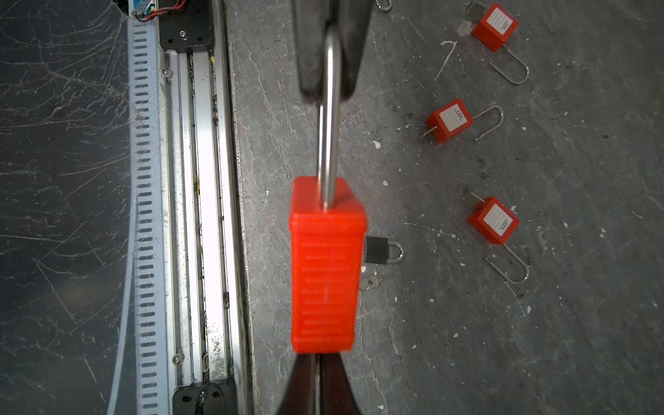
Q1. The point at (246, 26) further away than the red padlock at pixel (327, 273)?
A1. yes

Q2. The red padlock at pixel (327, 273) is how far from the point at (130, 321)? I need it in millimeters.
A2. 340 millimeters

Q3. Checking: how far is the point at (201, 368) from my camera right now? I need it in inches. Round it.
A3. 11 inches

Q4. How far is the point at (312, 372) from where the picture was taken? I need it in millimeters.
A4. 68 millimeters

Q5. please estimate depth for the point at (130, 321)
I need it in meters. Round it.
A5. 0.29 meters

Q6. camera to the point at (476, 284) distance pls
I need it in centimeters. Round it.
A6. 31 centimeters

